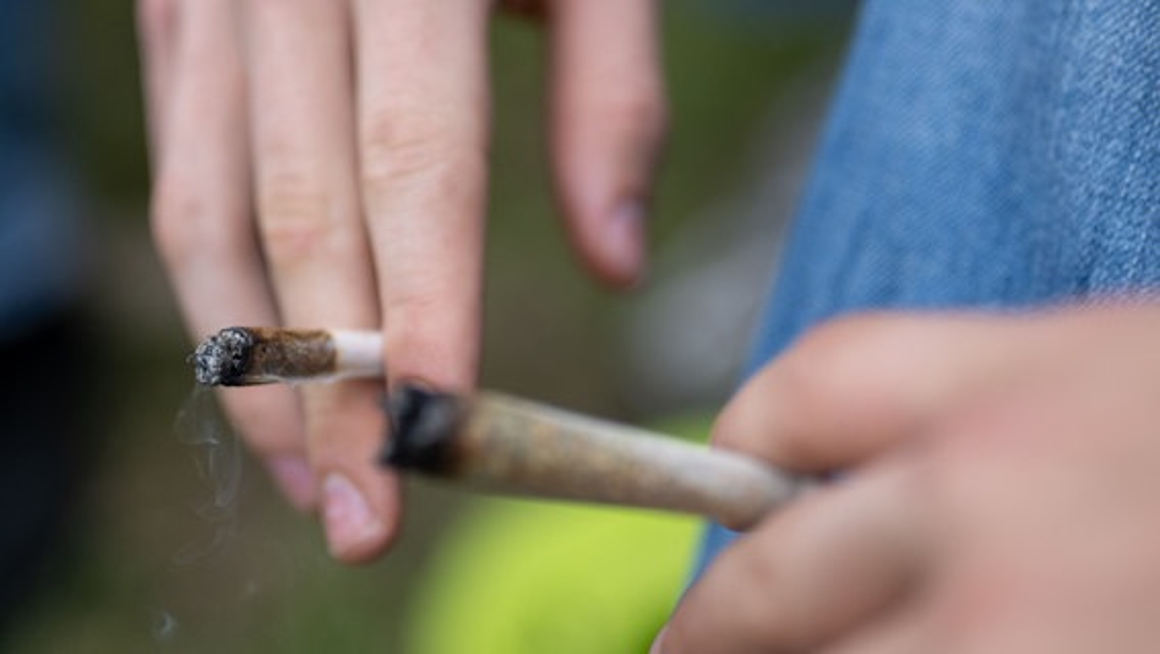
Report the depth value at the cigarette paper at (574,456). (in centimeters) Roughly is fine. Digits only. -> 25
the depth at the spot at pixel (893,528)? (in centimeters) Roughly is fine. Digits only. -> 24
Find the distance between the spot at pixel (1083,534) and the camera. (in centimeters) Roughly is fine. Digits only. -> 23
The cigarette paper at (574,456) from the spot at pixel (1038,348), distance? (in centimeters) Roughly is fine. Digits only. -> 6
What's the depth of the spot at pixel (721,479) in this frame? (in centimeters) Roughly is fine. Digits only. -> 26
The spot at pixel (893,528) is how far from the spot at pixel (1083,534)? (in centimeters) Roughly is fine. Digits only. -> 2
